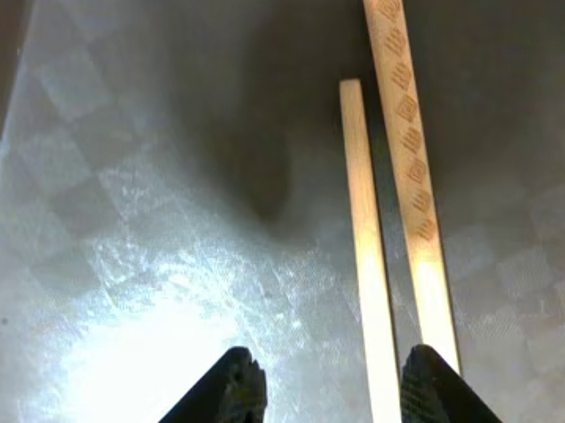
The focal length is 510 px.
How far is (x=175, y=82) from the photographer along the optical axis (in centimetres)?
11.2

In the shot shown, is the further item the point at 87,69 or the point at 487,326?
the point at 487,326

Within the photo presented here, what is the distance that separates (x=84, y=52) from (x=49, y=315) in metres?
0.063

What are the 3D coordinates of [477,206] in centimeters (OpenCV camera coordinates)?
(4.8, -0.1, 12.1)

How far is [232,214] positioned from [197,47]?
38mm

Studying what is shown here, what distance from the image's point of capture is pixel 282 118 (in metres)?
0.114

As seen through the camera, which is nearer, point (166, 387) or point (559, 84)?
point (559, 84)

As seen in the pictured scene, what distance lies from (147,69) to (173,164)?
0.069 ft

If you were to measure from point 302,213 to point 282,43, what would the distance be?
39 mm

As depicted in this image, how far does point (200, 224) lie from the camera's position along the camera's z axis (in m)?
0.122

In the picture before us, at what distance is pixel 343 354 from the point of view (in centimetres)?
13.3

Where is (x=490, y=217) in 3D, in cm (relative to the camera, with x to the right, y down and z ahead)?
(5.1, 0.2, 12.2)

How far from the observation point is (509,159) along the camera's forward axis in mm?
118

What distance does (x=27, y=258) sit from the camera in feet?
0.405

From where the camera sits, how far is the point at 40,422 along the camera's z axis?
5.39 inches

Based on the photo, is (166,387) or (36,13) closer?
(36,13)

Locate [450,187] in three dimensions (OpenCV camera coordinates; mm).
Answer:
(41, -6, 120)

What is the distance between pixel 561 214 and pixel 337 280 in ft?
0.191

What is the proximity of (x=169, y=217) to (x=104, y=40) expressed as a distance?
0.041 meters

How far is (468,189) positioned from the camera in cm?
12.0

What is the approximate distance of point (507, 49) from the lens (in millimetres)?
110
